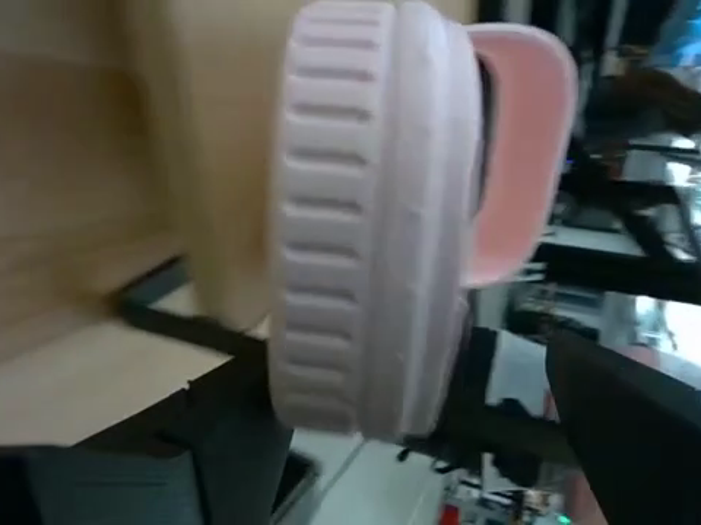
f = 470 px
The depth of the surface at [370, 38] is 2.8 inches.
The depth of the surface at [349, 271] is 2.8 inches.
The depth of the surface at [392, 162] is 2.7 inches.
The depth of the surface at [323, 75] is 2.8 inches.
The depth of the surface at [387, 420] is 3.2 inches.
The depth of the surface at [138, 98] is 6.0 inches.
